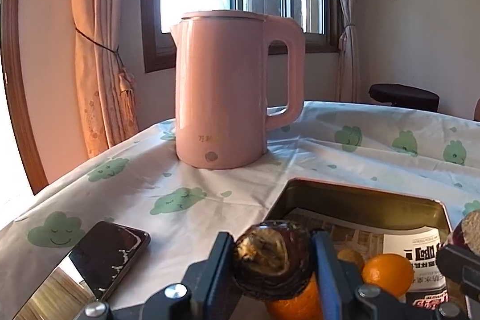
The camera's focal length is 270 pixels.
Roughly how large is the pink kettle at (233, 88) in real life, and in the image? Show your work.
Real size ≈ 18.2 cm
Endpoints: (175, 91), (304, 86)
Size in the image = √((304 − 175)² + (91 − 86)²) = 129 px
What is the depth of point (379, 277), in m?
0.166
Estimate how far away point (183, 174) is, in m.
0.354
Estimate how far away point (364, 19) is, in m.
2.180
